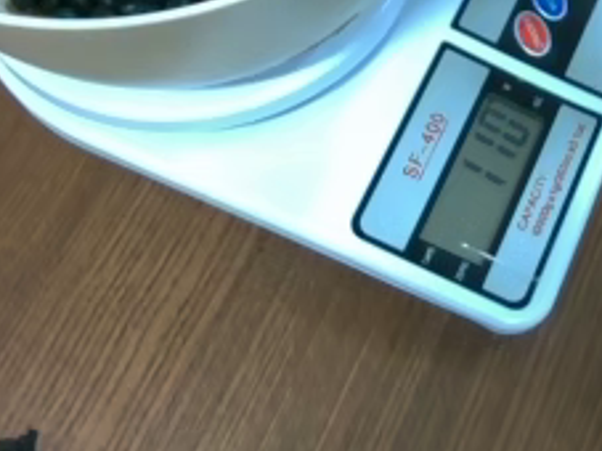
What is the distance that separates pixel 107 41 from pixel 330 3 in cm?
5.1

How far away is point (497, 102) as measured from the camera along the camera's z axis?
0.257m

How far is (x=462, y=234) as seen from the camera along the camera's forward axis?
0.247m

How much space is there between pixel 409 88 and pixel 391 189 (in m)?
0.033

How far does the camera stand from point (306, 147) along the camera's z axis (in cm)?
25.7

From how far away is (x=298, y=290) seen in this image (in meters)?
0.270

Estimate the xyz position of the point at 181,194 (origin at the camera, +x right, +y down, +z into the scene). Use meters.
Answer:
(-0.036, -0.010, 0.285)

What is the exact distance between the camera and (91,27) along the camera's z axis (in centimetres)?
18.2

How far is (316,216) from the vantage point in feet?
0.827

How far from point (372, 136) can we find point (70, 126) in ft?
0.296

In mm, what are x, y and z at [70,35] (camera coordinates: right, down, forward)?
(-46, -39, 186)

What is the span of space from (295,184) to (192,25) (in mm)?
79

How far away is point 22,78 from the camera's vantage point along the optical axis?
272 millimetres

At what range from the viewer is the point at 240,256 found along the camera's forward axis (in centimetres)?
27.6

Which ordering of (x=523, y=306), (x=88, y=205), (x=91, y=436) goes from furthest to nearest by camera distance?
1. (x=88, y=205)
2. (x=91, y=436)
3. (x=523, y=306)

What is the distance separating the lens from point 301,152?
25.7 centimetres

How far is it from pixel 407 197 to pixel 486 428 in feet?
0.234

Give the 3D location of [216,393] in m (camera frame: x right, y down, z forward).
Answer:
(-0.023, 0.049, 0.264)

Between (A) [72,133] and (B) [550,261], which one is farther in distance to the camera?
(A) [72,133]

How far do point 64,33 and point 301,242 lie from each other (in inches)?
3.86

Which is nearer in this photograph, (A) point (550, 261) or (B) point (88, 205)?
(A) point (550, 261)

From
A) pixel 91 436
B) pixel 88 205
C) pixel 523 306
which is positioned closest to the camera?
pixel 523 306
